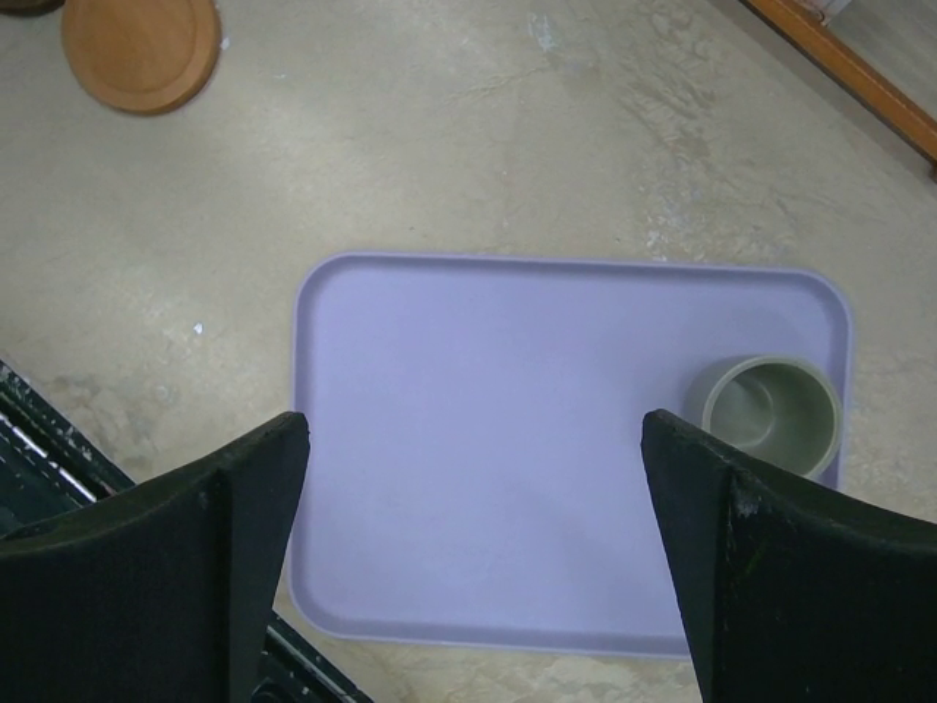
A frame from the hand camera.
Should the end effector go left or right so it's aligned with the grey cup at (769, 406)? right
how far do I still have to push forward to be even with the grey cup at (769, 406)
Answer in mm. 95 mm
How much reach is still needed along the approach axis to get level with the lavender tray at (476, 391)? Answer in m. 0.111 m
